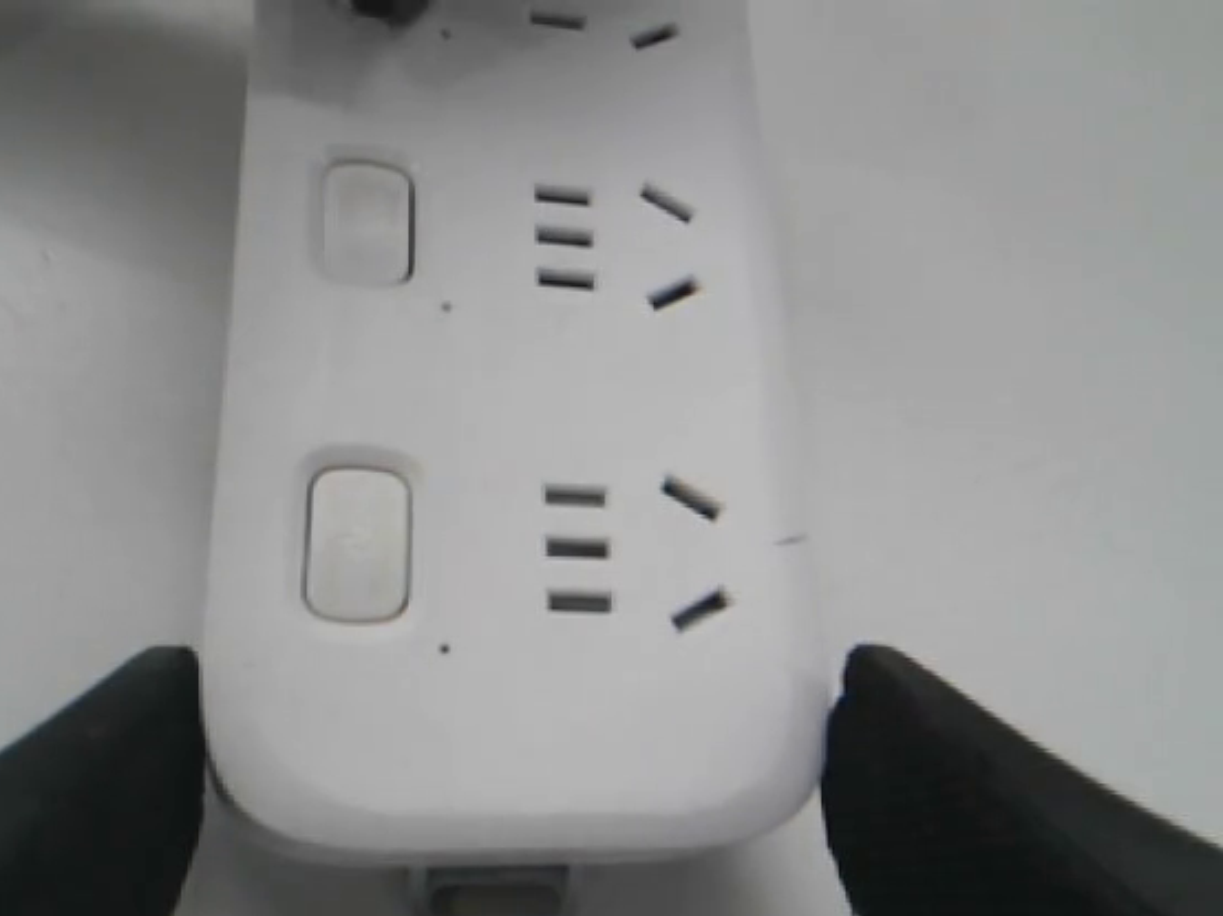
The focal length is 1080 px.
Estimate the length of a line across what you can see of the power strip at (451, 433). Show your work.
Real span ≈ 6.2 cm
Opposite edges: (221, 433), (793, 433)
Apparent span = 793 - 221 = 572 px
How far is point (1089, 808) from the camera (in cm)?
8.4
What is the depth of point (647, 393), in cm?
11.8
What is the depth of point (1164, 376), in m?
0.185
